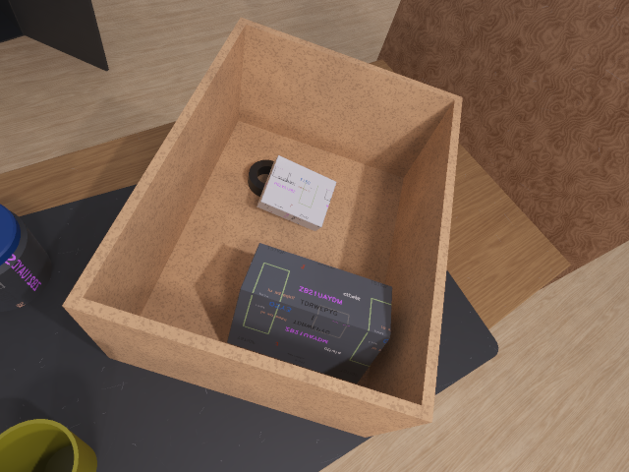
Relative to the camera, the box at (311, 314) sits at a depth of 413 mm.
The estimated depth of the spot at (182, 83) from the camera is 1748 mm.
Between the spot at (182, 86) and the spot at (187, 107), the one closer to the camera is the spot at (187, 107).
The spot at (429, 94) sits 537 mm from the camera.
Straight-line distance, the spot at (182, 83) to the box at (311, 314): 1612 mm.
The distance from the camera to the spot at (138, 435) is 431 mm.
